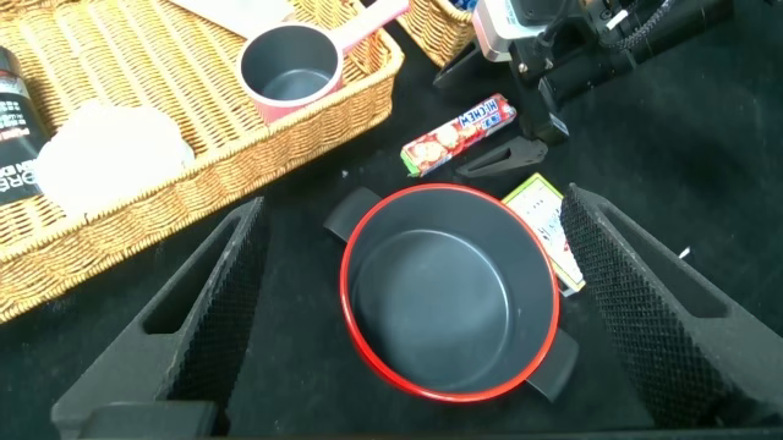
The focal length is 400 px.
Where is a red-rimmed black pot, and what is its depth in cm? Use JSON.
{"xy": [449, 295], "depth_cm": 32.1}
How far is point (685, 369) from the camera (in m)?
0.08
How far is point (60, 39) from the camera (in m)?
0.38
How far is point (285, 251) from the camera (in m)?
0.33
